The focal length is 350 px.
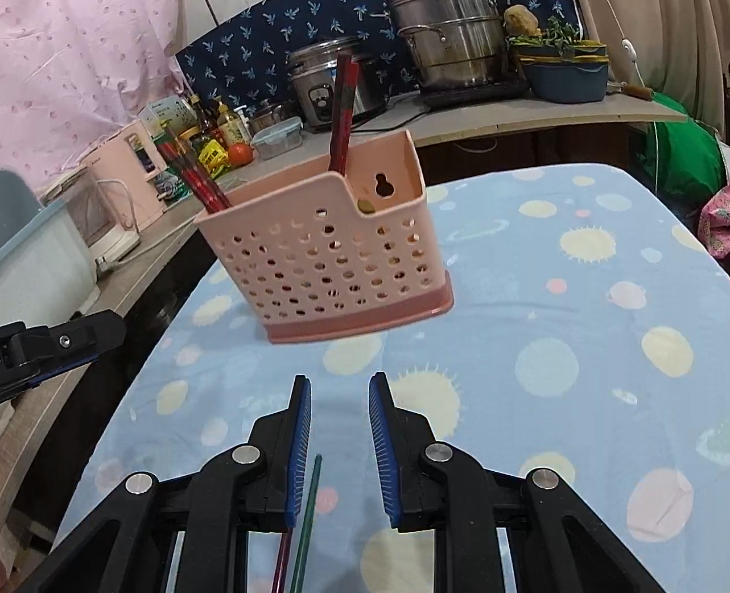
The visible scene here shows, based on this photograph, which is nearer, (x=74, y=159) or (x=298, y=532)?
(x=298, y=532)

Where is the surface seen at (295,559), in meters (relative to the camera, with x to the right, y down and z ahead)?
(-0.040, 0.163, 0.171)

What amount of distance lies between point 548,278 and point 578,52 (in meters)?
0.614

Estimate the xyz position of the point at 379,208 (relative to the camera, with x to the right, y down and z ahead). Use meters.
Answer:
(0.013, -0.077, 0.304)

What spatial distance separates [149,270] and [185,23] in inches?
48.75

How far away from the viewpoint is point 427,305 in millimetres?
299

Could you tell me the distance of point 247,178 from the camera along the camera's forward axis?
31.23 inches

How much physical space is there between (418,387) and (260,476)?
0.191m

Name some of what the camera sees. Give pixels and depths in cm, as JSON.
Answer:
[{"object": "green chopstick", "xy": [302, 550], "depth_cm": 17.5}]

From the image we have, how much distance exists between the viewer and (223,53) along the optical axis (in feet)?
3.293

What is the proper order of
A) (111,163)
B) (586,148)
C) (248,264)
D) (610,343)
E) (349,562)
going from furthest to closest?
(586,148) → (111,163) → (248,264) → (610,343) → (349,562)

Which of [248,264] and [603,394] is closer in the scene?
[603,394]

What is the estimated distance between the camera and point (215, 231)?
0.265 m

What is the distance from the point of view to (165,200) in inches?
32.78

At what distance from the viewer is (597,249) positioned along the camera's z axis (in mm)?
290

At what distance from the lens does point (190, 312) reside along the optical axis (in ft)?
1.496

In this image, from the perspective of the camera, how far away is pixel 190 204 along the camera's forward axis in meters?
0.699

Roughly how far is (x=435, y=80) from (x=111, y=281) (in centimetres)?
85.5
